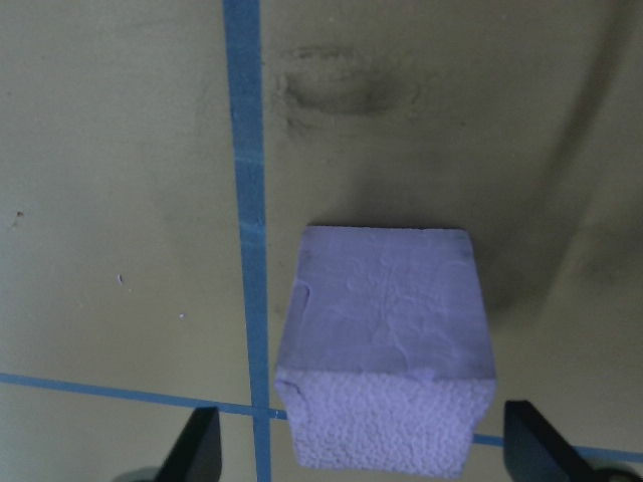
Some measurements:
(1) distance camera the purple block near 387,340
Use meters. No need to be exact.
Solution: 0.13 m
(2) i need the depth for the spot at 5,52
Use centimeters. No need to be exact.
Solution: 14 cm
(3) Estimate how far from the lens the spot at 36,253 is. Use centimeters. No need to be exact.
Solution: 20 cm
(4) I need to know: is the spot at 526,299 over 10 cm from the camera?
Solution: Yes
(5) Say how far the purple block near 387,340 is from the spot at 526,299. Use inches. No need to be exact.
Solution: 3 in
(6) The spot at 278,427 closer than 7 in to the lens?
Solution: No
